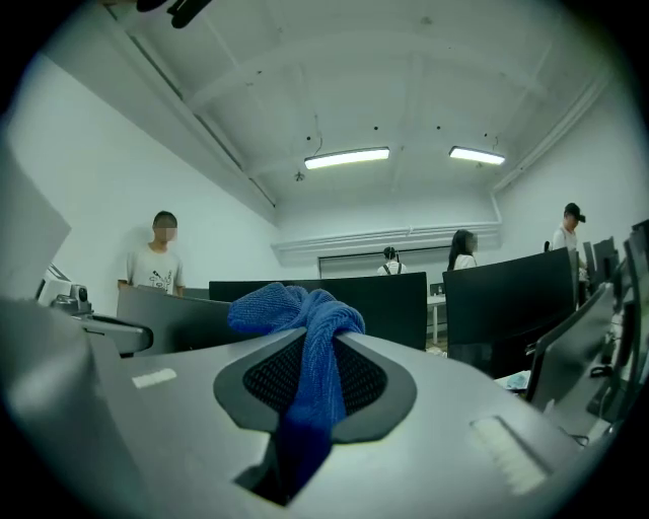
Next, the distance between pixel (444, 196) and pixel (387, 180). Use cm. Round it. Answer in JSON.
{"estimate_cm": 135}
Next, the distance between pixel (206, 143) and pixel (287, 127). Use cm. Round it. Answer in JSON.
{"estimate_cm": 128}
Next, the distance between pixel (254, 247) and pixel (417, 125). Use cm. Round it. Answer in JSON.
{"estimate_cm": 338}
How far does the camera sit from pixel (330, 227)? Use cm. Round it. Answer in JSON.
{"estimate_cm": 327}
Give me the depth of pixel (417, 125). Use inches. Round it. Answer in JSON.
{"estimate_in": 68}
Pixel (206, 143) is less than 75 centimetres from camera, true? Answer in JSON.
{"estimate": false}
